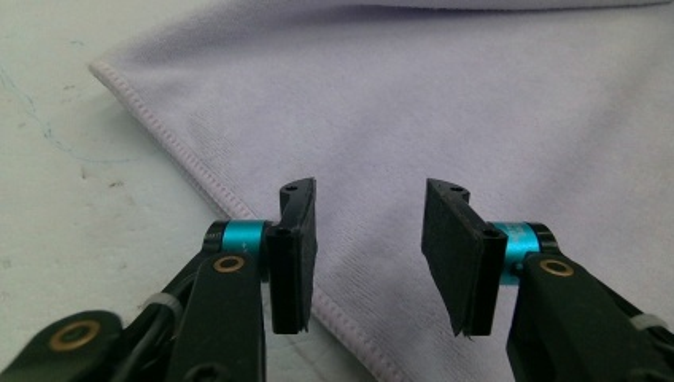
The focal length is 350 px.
[request] Using depth, how far is point column 396, row 237 from the towel @ column 477, row 96? Roughly is fine.
[reply] 102 mm
[request] Is the camera closer to point column 32, row 145 than to the towel @ column 477, row 96? (yes/no)
[reply] yes
[request] Along the viewing direction, how far away is point column 97, row 61? Roughly is fine.
[reply] 138 mm
[request] which is nearer, point column 601, row 158 or point column 204, row 225
[reply] point column 204, row 225
